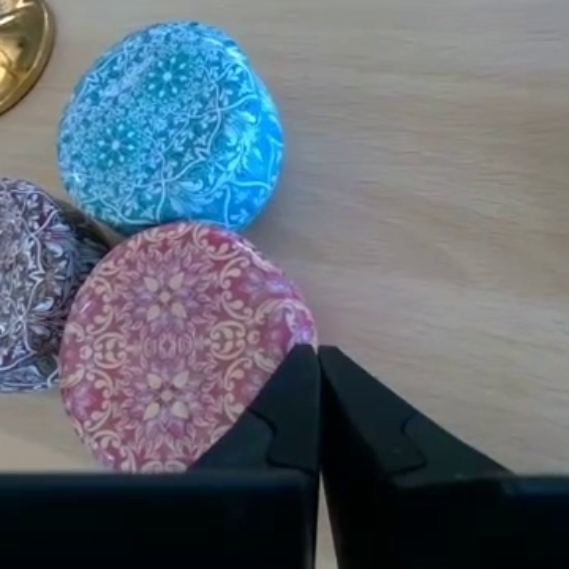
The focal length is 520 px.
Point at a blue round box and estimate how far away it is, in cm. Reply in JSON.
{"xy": [174, 127], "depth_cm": 13.5}
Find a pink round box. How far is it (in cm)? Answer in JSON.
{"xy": [182, 339], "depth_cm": 11.4}
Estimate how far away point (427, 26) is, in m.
0.16
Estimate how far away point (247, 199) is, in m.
0.14
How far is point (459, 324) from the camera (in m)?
0.14
